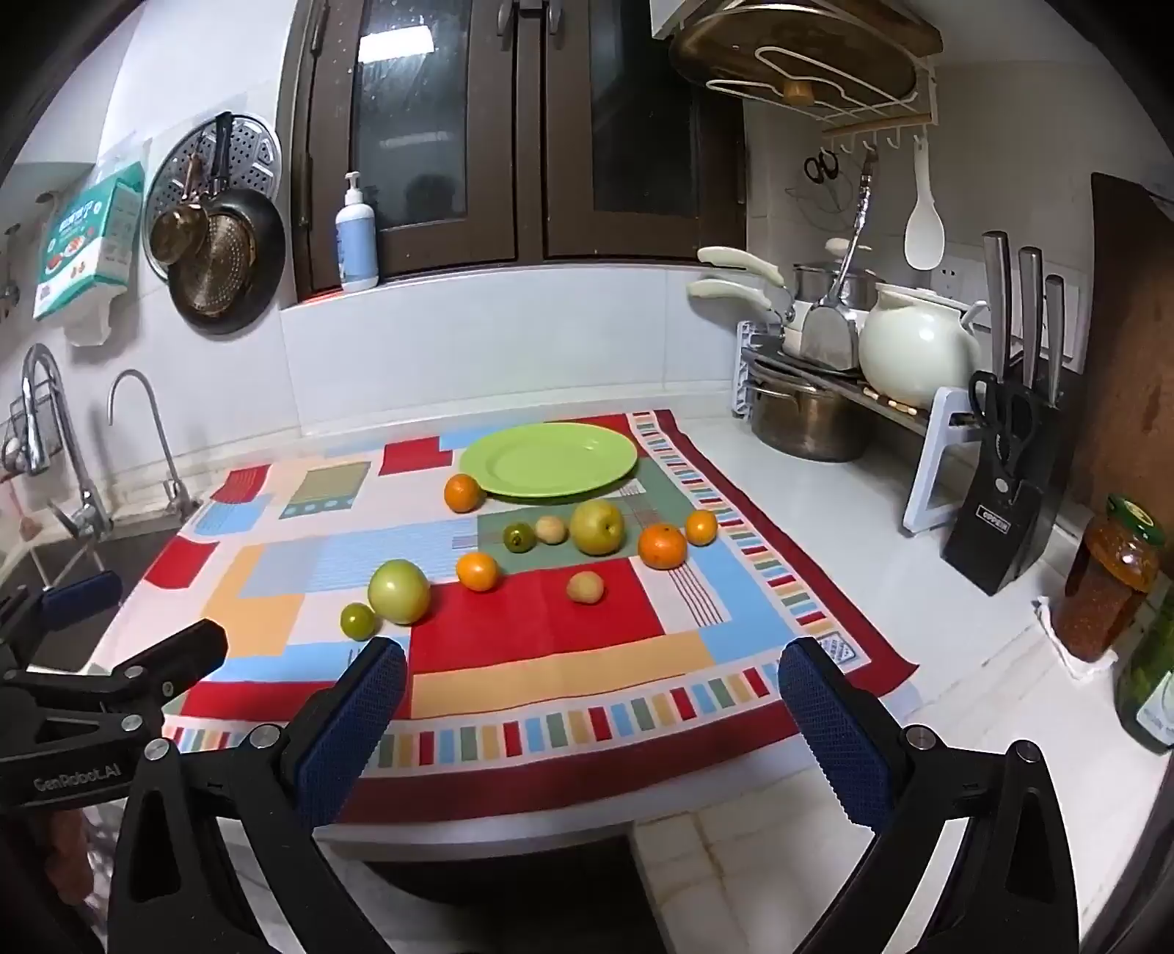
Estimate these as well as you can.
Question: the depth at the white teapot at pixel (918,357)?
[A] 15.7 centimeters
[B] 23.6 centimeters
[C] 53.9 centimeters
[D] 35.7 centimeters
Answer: [D]

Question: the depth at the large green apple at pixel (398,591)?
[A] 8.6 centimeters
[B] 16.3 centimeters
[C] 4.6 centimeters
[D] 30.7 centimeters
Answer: [D]

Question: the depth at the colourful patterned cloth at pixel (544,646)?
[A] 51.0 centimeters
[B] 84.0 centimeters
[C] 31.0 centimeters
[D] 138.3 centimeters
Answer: [C]

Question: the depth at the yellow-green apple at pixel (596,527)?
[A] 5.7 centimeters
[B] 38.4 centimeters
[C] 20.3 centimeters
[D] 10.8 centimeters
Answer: [B]

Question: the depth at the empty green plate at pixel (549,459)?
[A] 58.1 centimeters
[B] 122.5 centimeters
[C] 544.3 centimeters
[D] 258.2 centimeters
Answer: [A]

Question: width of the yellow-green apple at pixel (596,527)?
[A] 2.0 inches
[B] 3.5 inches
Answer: [A]

